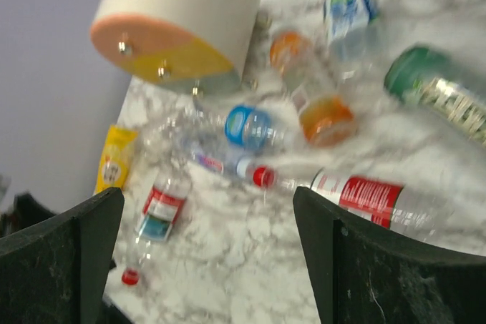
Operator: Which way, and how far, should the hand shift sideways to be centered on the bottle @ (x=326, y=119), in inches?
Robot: 5.4 to the right
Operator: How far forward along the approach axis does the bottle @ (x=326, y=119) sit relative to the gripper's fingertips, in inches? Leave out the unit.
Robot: 7.4
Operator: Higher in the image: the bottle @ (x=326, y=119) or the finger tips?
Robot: the bottle @ (x=326, y=119)
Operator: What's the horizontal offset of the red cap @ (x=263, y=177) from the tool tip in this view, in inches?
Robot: 2.7 to the right
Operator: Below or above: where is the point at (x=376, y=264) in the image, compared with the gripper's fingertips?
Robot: below
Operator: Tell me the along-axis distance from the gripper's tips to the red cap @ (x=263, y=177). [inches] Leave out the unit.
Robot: 6.7
